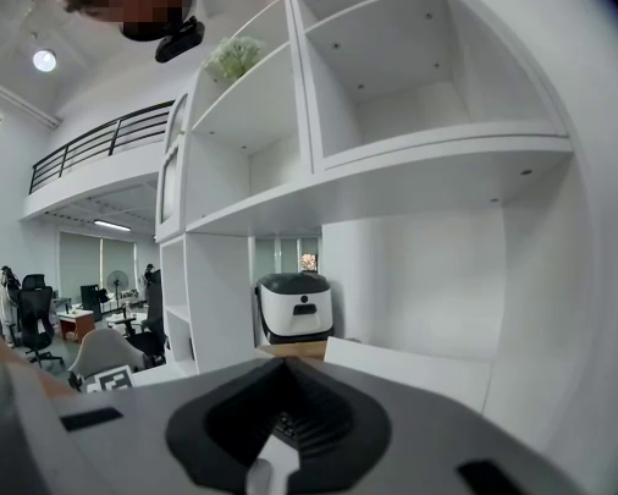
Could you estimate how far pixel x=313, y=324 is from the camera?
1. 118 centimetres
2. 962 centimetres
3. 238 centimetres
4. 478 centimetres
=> 1.
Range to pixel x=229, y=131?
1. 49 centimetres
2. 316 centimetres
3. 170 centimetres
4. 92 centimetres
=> 1.
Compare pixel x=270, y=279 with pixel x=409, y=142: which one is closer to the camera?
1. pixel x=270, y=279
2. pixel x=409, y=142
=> 2.
